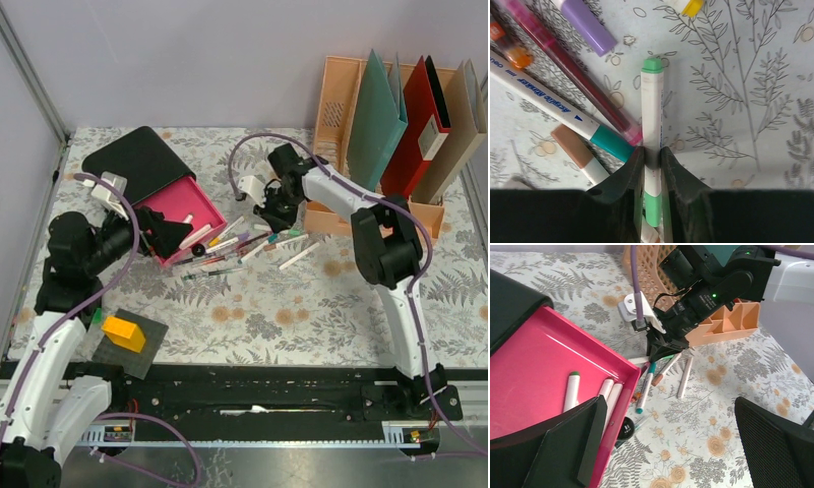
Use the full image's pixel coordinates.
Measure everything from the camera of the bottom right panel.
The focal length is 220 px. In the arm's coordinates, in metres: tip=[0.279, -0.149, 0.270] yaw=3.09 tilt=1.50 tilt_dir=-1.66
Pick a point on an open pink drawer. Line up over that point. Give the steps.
Open pink drawer: at (519, 374)
Spot straight below the gripper: (602, 472)
Gap right in the image ≈ -0.124 m
Gap up in the image ≈ 0.066 m
Image right, in the arm's axes = (cos(yaw), sin(yaw)) = (cos(3.09), sin(3.09)) = (-0.999, 0.052)
Image up, in the arm's axes = (-sin(yaw), cos(yaw)) = (-0.052, -0.999)
Move = gap right · image right + gap up · image up = -0.124 · (-0.999, 0.052) + 0.066 · (-0.052, -0.999) = (0.120, -0.072) m
Goal = tip + move = (0.279, -0.149) + (0.120, -0.072) = (0.399, -0.221) m
Distance to move = √(0.120² + (-0.072)²) = 0.140 m
Lined up already (within 0.02 m)? 0.140 ≥ 0.02, so no
